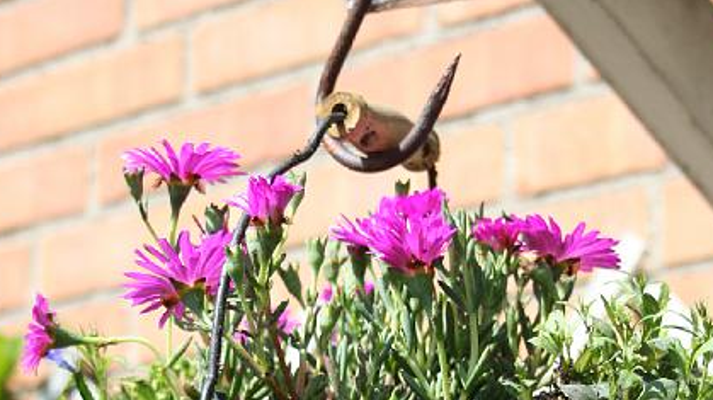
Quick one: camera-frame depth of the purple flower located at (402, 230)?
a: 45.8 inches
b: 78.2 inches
a
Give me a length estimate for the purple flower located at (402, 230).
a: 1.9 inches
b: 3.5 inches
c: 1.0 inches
a
